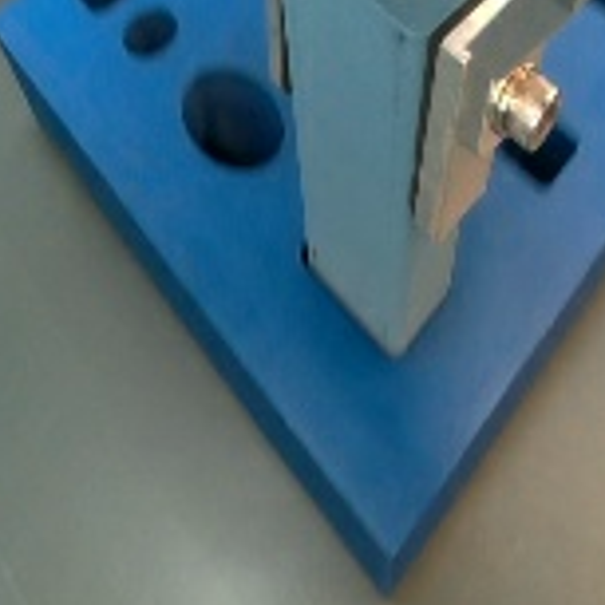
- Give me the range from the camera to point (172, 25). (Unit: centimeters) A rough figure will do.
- It's 25 centimeters away.
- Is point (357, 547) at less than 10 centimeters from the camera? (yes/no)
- no
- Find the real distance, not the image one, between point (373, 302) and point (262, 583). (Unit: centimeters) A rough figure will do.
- About 8 centimeters apart.
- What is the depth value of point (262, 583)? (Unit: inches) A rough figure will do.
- Somewhere near 8 inches.
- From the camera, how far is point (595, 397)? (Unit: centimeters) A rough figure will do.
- Its depth is about 22 centimeters.
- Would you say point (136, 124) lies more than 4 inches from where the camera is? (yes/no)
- yes
